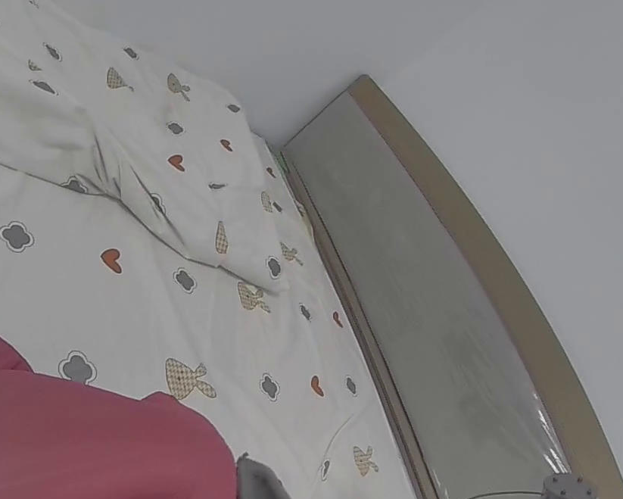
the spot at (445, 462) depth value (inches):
33.7
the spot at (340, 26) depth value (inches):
45.0
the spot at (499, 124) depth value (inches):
45.5
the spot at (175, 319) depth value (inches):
22.1
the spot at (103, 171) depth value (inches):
21.7
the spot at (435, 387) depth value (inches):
36.3
